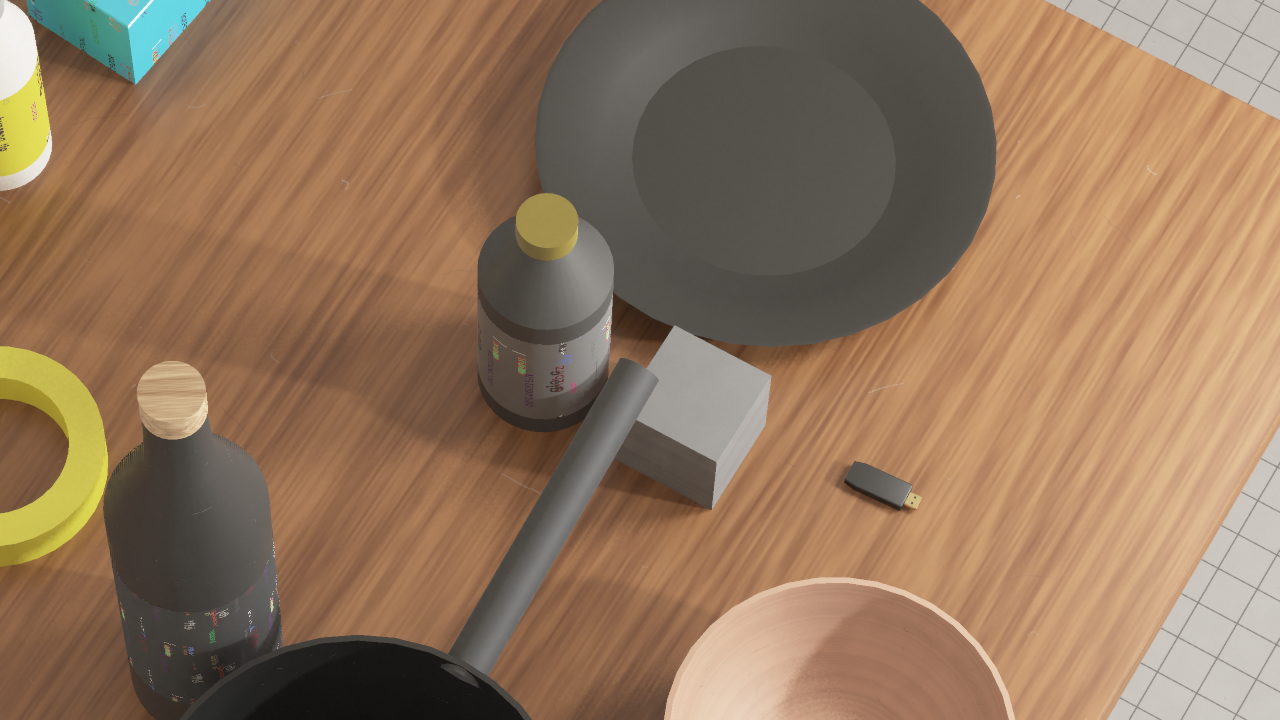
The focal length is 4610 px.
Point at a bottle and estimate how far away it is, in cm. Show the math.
Location: (544, 316)
Endpoints: (477, 312), (611, 312)
Apparent size = 611 - 477 = 134 px
True size ≈ 6.6 cm
Distance = focal length * true size / apparent size = 4610 * 6.6 / 134 = 227.1 cm
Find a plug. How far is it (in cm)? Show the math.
Location: (882, 486)
Endpoints: (849, 471), (918, 503)
Apparent size = sqrt((918 - 849)^2 + (503 - 471)^2) = 76 px
True size ≈ 3.8 cm
Distance = focal length * true size / apparent size = 4610 * 3.8 / 76 = 230.5 cm
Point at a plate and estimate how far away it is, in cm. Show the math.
Location: (770, 159)
Endpoints: (538, 173), (994, 173)
Apparent size = 994 - 538 = 456 px
True size ≈ 23.6 cm
Distance = focal length * true size / apparent size = 4610 * 23.6 / 456 = 238.6 cm
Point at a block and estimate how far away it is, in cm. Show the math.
Location: (697, 418)
Endpoints: (660, 482), (728, 354)
Apparent size = sqrt((728 - 660)^2 + (482 - 354)^2) = 145 px
True size ≈ 7.5 cm
Distance = focal length * true size / apparent size = 4610 * 7.5 / 145 = 238.4 cm
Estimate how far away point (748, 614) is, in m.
2.241
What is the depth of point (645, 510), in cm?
231.9
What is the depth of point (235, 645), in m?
2.170
